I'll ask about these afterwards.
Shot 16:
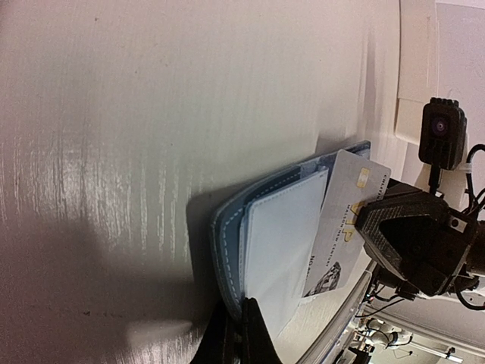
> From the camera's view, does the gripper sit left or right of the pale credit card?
Left.
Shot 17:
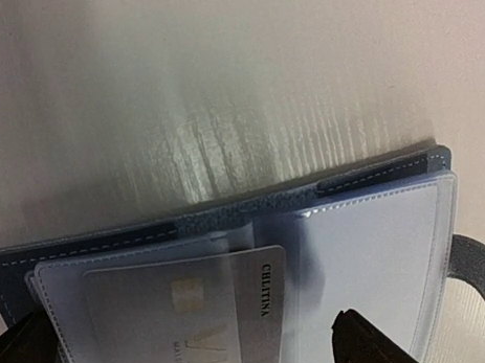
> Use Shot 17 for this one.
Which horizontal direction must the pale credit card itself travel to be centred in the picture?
Right.
